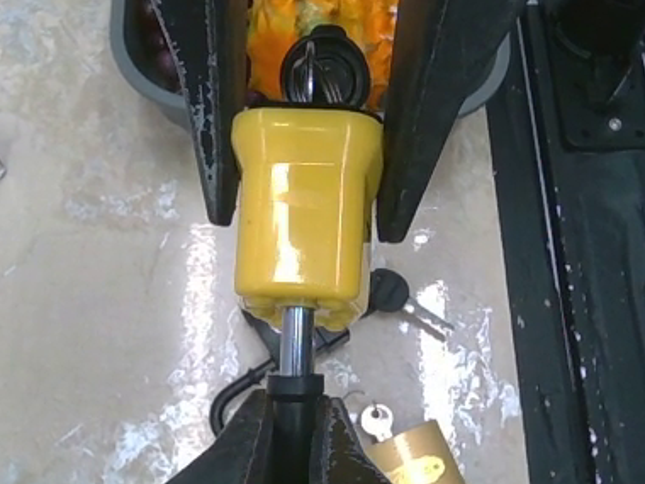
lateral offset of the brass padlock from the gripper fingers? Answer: right by 2.2 inches
